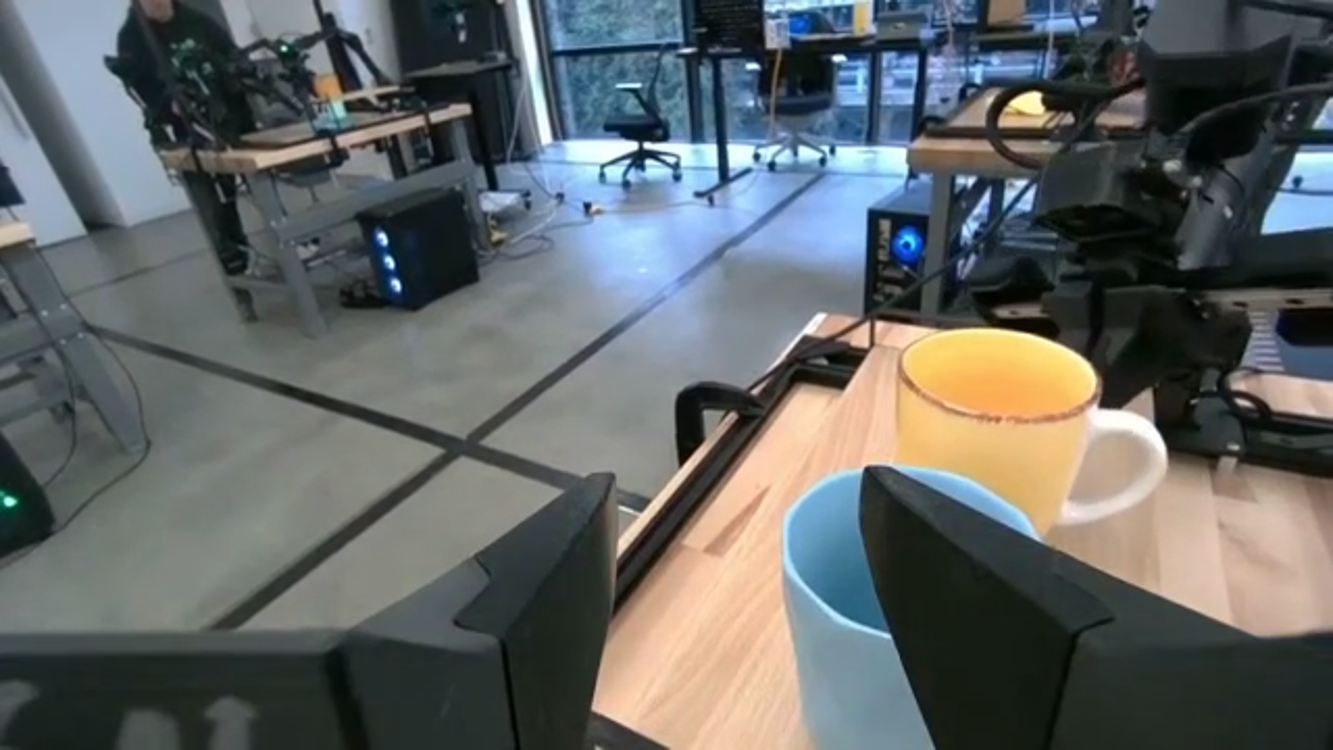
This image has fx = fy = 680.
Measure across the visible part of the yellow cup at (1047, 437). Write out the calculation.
Actual size ≈ 13.7 cm
Endpoints: (901, 364), (1153, 490)
Size in the image = sqrt((1153 - 901)^2 + (490 - 364)^2) = 282 px
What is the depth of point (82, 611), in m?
1.733
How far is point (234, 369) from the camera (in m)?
2.941
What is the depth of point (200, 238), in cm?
465.3
